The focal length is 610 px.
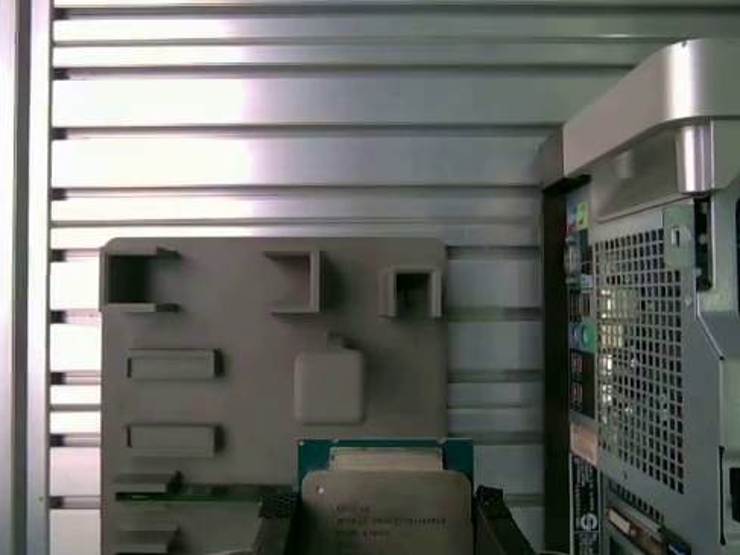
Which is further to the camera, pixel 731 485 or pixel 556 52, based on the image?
pixel 556 52

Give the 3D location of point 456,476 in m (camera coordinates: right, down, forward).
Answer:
(0.021, 0.049, 0.150)

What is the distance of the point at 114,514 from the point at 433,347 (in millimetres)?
227

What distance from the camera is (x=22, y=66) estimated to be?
38.5 cm

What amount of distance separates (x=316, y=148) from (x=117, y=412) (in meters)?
0.210

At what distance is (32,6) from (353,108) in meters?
0.223

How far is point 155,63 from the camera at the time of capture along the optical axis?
38.9cm

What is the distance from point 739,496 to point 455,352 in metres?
0.188

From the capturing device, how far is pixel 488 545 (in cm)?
13.6

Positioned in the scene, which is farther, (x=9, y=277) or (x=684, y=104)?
(x=9, y=277)

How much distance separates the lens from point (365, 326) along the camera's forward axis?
0.381 meters

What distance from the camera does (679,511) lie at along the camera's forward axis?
249 millimetres

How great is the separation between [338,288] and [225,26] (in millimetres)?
187

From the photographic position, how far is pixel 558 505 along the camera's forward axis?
374 mm

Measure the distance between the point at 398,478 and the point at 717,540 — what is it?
0.486 feet

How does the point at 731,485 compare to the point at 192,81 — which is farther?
the point at 192,81

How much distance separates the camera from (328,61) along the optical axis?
392 millimetres

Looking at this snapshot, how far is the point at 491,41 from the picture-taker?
39.6cm

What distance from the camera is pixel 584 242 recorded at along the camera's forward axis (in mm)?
350

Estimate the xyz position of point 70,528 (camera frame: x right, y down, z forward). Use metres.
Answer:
(-0.193, 0.161, 0.377)

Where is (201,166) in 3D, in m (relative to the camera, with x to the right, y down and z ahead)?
(-0.109, -0.072, 0.388)
